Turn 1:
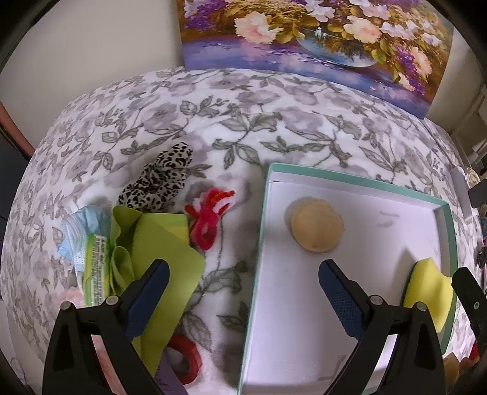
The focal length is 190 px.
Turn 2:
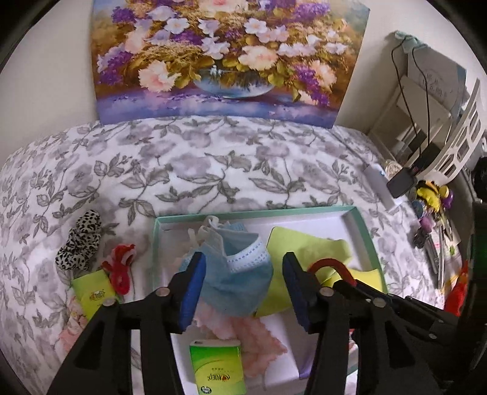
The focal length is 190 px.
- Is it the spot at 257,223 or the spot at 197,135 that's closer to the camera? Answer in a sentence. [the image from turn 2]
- The spot at 257,223 sits closer.
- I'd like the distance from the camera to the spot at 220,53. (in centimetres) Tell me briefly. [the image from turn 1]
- Looks like 27.6 cm.
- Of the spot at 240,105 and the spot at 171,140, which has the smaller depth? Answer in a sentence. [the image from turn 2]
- It's the spot at 171,140.
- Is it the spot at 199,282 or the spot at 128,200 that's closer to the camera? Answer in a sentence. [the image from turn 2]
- The spot at 199,282 is closer to the camera.
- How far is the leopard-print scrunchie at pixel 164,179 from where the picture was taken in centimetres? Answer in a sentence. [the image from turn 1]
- The camera is 15.8 cm from the leopard-print scrunchie at pixel 164,179.
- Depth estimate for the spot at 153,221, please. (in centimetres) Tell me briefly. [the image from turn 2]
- Close to 22.5 cm.
